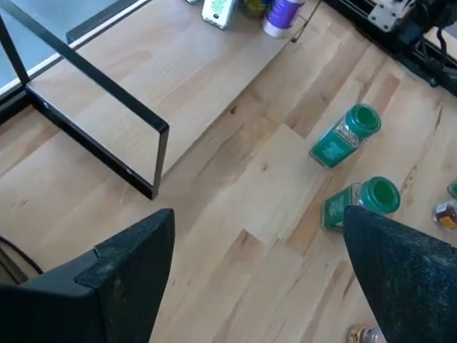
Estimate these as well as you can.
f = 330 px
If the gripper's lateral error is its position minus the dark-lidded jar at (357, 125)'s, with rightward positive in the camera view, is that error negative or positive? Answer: negative
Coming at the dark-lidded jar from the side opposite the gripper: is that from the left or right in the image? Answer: right
